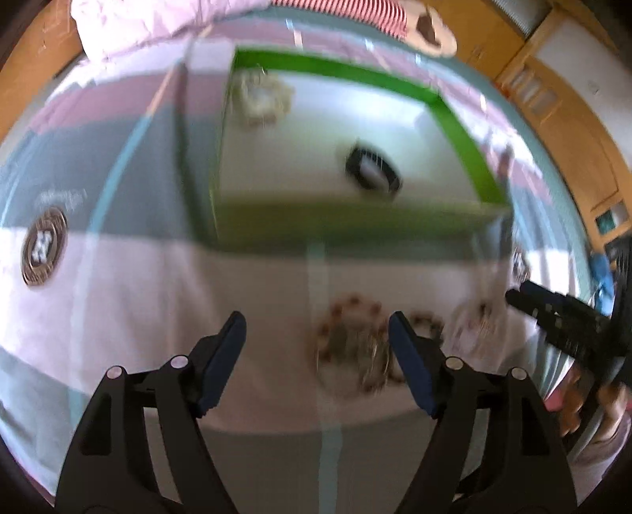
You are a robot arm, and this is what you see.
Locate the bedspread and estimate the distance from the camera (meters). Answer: (x=138, y=316), 0.137 metres
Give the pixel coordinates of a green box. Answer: (x=454, y=119)
